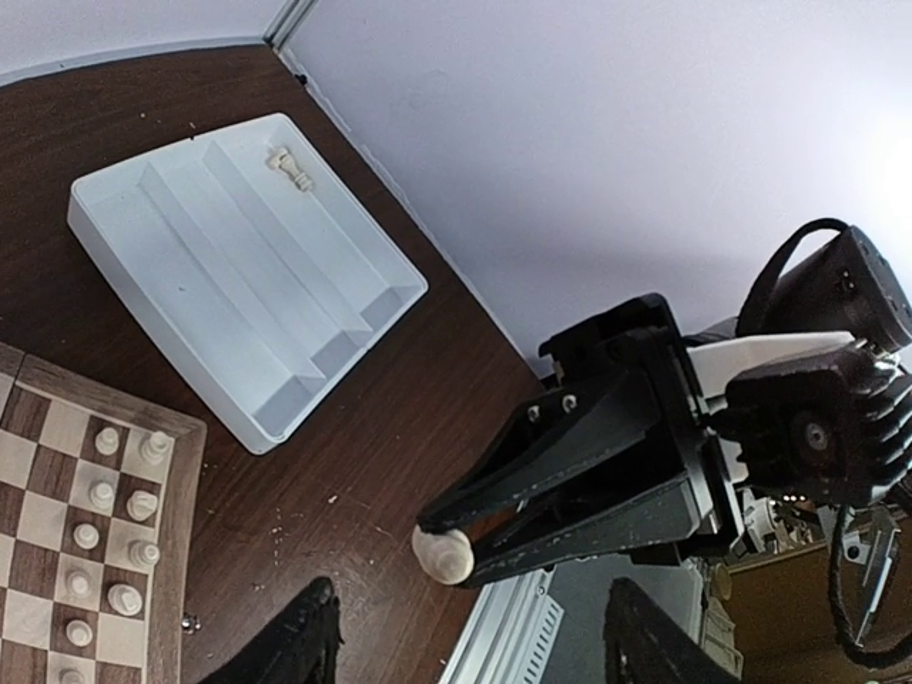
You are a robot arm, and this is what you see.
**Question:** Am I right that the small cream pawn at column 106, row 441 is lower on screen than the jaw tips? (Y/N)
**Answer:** N

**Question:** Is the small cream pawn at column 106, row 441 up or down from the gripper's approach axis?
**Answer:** down

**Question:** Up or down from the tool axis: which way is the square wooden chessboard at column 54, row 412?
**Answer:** down

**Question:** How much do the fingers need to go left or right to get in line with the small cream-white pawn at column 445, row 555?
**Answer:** left 0.3 inches

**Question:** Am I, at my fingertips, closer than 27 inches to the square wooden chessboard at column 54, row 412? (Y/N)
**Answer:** Y

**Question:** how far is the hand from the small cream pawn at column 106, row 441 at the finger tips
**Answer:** 10.5 inches

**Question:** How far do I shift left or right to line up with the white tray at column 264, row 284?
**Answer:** left 7.7 inches

